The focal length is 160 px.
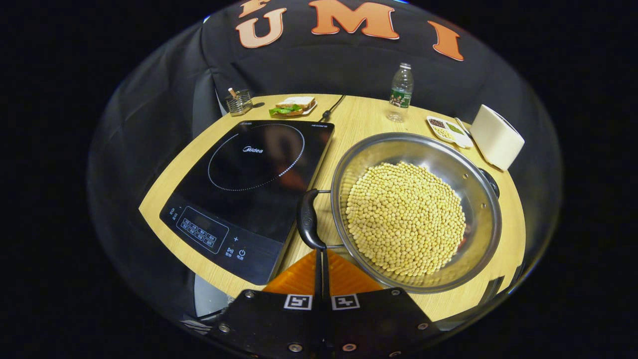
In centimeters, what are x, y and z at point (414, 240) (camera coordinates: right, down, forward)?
(13.1, 9.0, 18.2)

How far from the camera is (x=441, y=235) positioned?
0.18 metres

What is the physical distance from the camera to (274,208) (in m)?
0.19

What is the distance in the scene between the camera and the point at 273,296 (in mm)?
62

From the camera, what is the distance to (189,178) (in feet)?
0.77

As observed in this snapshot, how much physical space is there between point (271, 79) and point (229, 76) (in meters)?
0.32

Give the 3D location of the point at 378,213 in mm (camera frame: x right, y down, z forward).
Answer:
(83, 49, 214)

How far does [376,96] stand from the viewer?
563mm

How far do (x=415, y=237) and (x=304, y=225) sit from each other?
0.16 meters

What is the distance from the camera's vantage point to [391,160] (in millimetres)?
272

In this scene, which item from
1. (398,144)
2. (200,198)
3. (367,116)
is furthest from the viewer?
(367,116)

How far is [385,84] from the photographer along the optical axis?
1.645 feet

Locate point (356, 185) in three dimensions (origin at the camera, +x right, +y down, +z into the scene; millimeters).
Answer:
(55, 4, 242)

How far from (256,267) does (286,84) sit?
809 mm

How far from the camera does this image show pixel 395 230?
0.642ft

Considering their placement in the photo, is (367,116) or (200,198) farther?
(367,116)

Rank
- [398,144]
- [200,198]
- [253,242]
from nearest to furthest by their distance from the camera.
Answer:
[253,242], [200,198], [398,144]

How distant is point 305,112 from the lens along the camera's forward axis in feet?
1.40

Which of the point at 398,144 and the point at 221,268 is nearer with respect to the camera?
the point at 221,268

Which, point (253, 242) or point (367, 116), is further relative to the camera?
point (367, 116)

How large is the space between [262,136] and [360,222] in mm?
257

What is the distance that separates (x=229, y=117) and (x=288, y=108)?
0.29 metres
